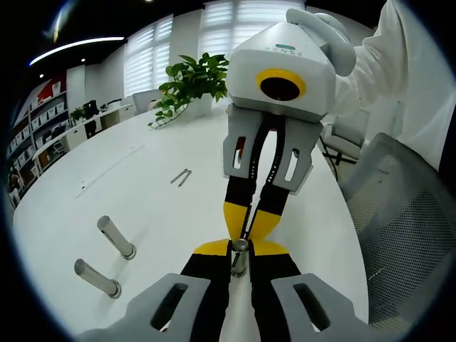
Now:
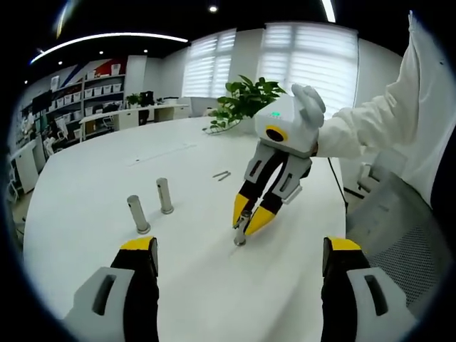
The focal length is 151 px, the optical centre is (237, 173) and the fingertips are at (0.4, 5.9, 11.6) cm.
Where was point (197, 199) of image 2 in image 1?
[158, 222]
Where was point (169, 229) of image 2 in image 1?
[140, 279]
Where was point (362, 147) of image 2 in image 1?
[359, 101]
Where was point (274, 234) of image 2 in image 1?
[275, 240]
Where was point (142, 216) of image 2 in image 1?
[101, 278]
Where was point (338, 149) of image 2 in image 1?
[338, 105]
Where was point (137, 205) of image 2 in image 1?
[88, 271]
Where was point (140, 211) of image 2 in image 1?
[95, 275]
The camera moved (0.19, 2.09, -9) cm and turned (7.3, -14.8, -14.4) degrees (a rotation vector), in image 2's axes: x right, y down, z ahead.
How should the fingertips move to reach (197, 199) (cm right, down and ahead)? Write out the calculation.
In image 1: (158, 222)
Lens distortion: too large to triangulate
Estimated depth ≈ 30.1 cm
Right of the camera ≈ -8.3 cm
Down from the camera ≈ 5.2 cm
Offset = (right, down, depth) − fingertips = (-8.3, 5.2, 30.1) − (0.4, 5.9, 11.6) = (-8.7, -0.7, 18.5) cm
Is that point where the fingertips would close? no
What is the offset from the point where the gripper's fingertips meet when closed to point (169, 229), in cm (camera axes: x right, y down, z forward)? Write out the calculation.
In image 1: (140, 279)
Lens distortion: too large to triangulate
Estimated depth ≈ 22.0 cm
Right of the camera ≈ -11.2 cm
Down from the camera ≈ 9.1 cm
Offset = (right, down, depth) − fingertips = (-11.2, 9.1, 22.0) − (0.4, 5.9, 11.6) = (-11.6, 3.2, 10.4) cm
Is that point where the fingertips would close? no
